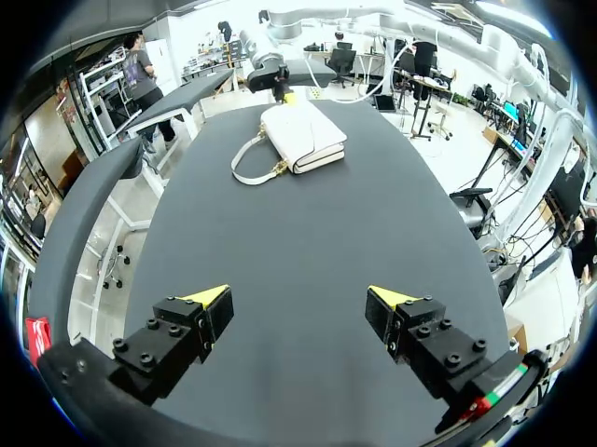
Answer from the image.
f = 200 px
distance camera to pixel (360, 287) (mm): 264
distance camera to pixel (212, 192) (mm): 402
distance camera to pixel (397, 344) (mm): 67
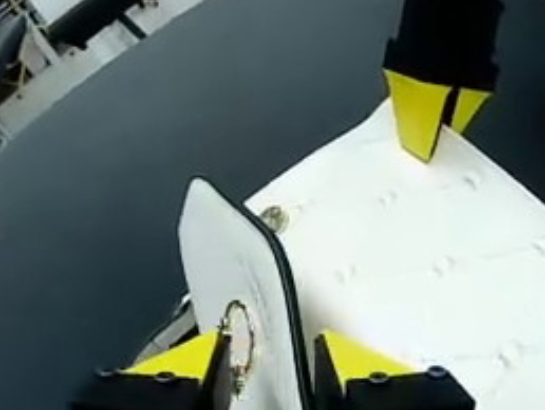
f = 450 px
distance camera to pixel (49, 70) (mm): 3765
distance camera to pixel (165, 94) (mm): 465
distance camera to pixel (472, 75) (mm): 176
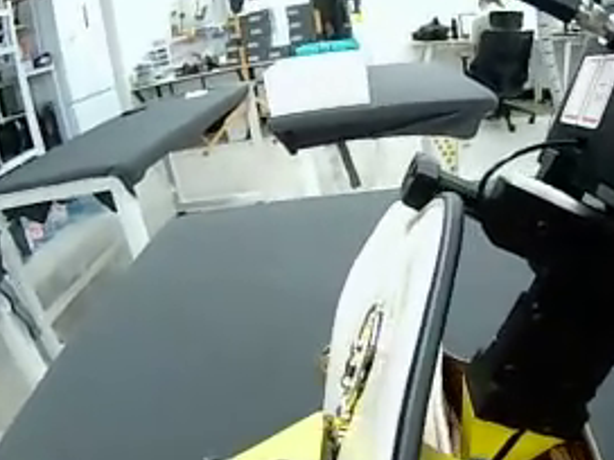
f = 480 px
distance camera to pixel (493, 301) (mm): 425
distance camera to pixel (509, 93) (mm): 3683
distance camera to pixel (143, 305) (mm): 524
